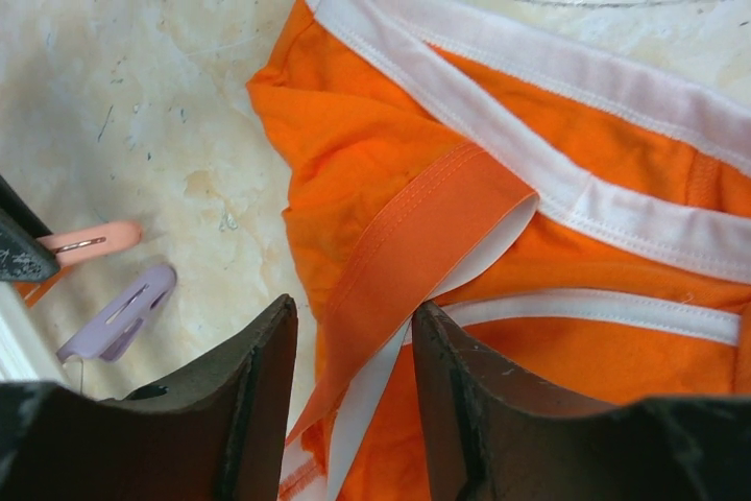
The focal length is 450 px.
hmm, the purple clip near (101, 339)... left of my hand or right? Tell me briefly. From the hand's current position, the purple clip near (101, 339) is to the left.
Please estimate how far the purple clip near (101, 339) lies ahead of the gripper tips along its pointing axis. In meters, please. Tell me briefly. To be level with the purple clip near (101, 339), the gripper must still advance 0.023 m.
